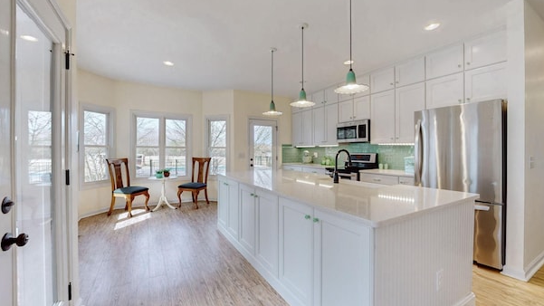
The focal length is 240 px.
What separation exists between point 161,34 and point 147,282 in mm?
2721

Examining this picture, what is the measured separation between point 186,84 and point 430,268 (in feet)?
16.3

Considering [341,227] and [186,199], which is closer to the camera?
[341,227]

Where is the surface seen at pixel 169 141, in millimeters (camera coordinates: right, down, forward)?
(-2338, -260, 5356)

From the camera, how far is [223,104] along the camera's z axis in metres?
5.46

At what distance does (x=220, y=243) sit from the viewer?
123 inches

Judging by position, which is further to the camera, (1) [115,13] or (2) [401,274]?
(1) [115,13]

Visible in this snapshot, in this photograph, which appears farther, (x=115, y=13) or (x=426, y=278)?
(x=115, y=13)

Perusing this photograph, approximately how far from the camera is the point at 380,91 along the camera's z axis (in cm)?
395

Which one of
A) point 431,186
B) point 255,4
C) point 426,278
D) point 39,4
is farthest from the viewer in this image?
point 431,186

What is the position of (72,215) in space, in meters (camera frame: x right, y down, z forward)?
(-1.41, 0.44, 1.66)

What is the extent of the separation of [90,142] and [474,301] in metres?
5.75

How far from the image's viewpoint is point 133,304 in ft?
6.23

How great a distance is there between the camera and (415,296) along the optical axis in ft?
4.72

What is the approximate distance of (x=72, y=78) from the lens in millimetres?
1632

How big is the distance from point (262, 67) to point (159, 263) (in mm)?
3154

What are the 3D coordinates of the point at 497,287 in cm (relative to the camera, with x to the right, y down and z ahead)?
(205, 122, 218)

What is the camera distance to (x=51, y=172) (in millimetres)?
1422

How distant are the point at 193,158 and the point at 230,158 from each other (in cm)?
84

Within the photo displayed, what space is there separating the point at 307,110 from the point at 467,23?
11.3 feet

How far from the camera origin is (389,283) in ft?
4.24

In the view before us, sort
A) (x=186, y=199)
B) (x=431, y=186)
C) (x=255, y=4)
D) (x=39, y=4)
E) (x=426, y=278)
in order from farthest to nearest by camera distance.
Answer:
(x=186, y=199), (x=431, y=186), (x=255, y=4), (x=426, y=278), (x=39, y=4)

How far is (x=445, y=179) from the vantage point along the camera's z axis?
2.76 metres
